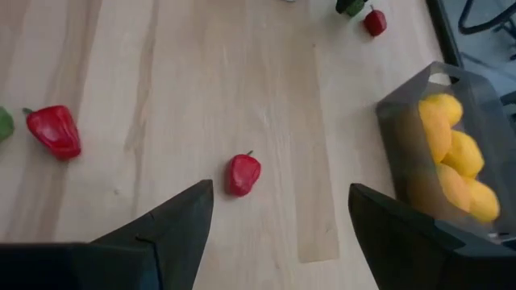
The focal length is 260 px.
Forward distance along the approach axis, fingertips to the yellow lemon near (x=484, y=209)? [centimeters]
Still 16.2 cm.
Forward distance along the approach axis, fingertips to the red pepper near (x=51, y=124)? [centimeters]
Still 6.8 cm.
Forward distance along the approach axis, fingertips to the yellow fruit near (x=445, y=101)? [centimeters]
Still 24.3 cm.
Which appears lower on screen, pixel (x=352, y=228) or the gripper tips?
In the image, pixel (x=352, y=228) appears lower than the gripper tips.
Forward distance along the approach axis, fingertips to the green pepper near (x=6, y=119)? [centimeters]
Still 6.7 cm.
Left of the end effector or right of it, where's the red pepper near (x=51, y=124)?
It's left for the red pepper near (x=51, y=124).
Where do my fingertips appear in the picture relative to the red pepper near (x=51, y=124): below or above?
The fingertips appear below the red pepper near (x=51, y=124) in the picture.
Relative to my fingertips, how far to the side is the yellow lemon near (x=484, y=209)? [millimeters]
About 254 mm right.
